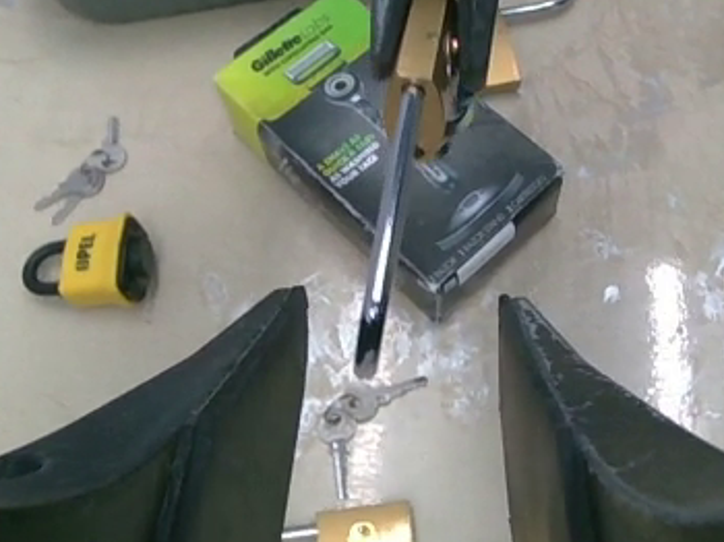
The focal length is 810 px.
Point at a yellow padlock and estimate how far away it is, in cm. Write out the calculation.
Location: (108, 259)
Endpoints: (22, 265), (154, 258)
Apparent size = √((154 − 22)² + (265 − 258)²) = 132 px
Physical size ≈ 7.3 cm
Depth = focal length × physical size / apparent size = 810 × 7.3 / 132 = 44.8 cm
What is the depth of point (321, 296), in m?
0.447
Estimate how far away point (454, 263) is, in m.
0.398
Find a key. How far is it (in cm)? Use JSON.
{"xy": [360, 402], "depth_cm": 41.6}
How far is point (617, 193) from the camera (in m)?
0.476
